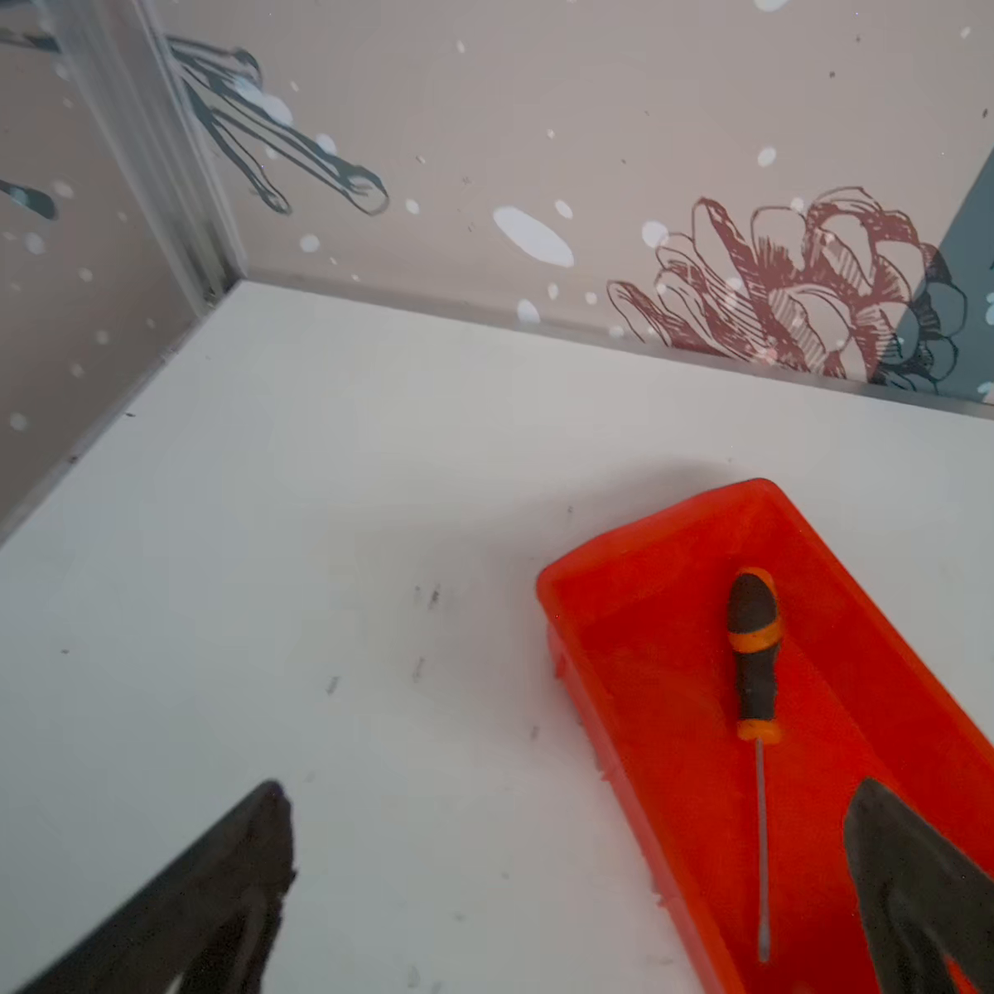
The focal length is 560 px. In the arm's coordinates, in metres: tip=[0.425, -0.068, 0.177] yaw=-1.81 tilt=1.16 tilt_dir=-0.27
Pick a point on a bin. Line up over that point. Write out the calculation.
Bin: at (890, 688)
Spot straight below the gripper: (529, 907)
Error right in the image ≈ 0.154 m
Error up in the image ≈ 0.068 m
Image right, in the arm's axes = (cos(yaw), sin(yaw)) = (cos(-1.81), sin(-1.81)) = (-0.237, -0.972)
Image up, in the arm's axes = (-sin(yaw), cos(yaw)) = (0.972, -0.237)
Move = error right × image right + error up × image up = 0.154 × (-0.237, -0.972) + 0.068 × (0.972, -0.237) = (0.030, -0.166) m
New position = tip + move = (0.425, -0.068) + (0.030, -0.166) = (0.455, -0.234) m
Distance to move = √(0.030² + (-0.166)²) = 0.169 m
Lined up before the move (within 0.02 m)? 0.169 ≥ 0.02, so no
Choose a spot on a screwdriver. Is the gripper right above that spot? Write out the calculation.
Screwdriver: at (753, 655)
Spot straight below the gripper: (529, 907)
Error right in the image ≈ 0.103 m
Error up in the image ≈ 0.089 m
Image right, in the arm's axes = (cos(yaw), sin(yaw)) = (cos(-1.81), sin(-1.81)) = (-0.237, -0.972)
Image up, in the arm's axes = (-sin(yaw), cos(yaw)) = (0.972, -0.237)
Move = error right × image right + error up × image up = 0.103 × (-0.237, -0.972) + 0.089 × (0.972, -0.237) = (0.062, -0.121) m
New position = tip + move = (0.425, -0.068) + (0.062, -0.121) = (0.487, -0.189) m
Distance to move = √(0.062² + (-0.121)²) = 0.136 m
Lined up (within 0.02 m)? 0.136 ≥ 0.02, so no
